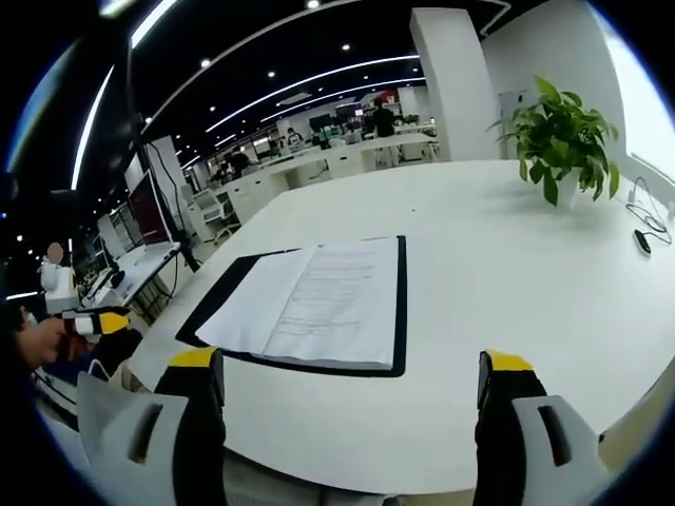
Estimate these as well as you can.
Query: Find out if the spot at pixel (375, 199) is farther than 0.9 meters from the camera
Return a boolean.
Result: False
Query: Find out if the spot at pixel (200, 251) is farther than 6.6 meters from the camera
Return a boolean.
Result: False
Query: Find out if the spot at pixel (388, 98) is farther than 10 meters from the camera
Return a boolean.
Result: False
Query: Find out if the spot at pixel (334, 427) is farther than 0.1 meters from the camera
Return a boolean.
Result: True
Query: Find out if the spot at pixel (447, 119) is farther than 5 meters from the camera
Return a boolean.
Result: False
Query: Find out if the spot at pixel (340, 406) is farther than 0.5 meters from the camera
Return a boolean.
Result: False
